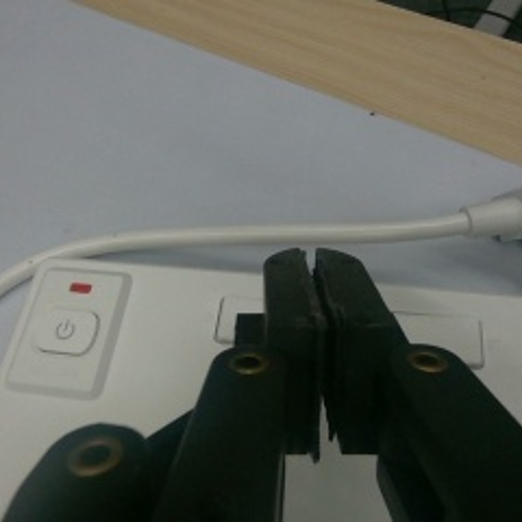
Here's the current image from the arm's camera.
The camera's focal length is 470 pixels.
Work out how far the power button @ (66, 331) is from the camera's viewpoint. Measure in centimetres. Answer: ~13.7 cm
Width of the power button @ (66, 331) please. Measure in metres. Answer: ~0.013 m
